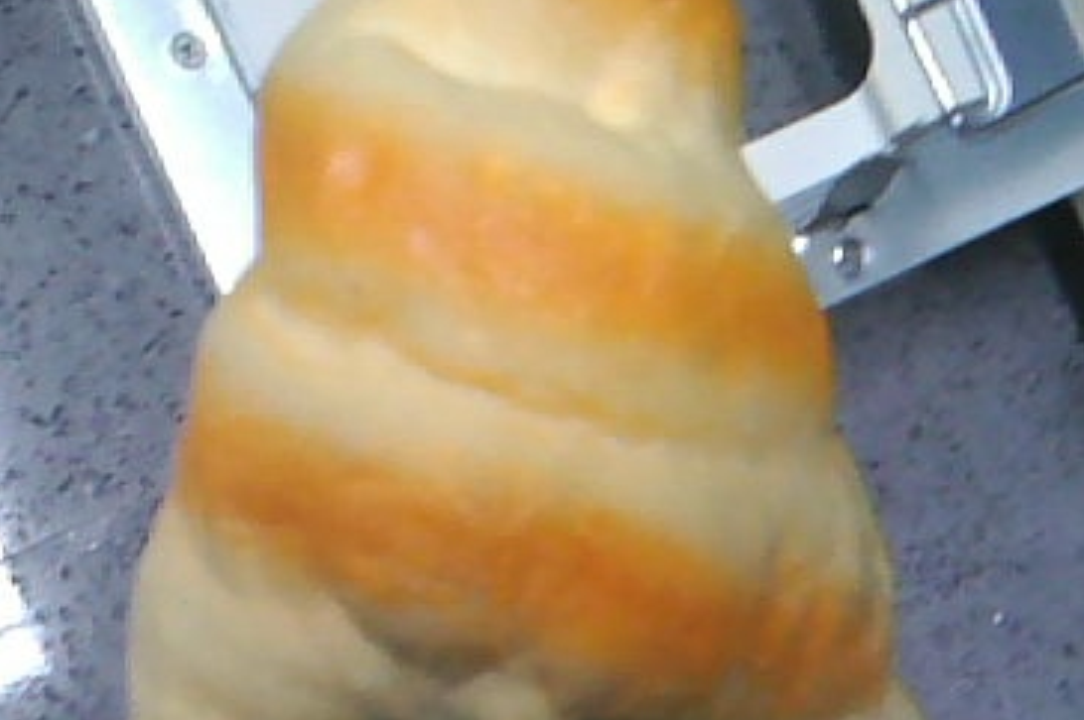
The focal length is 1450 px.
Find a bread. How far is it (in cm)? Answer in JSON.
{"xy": [516, 486], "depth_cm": 10.8}
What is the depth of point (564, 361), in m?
0.110
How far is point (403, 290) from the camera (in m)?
0.111
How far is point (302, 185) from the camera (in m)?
0.114
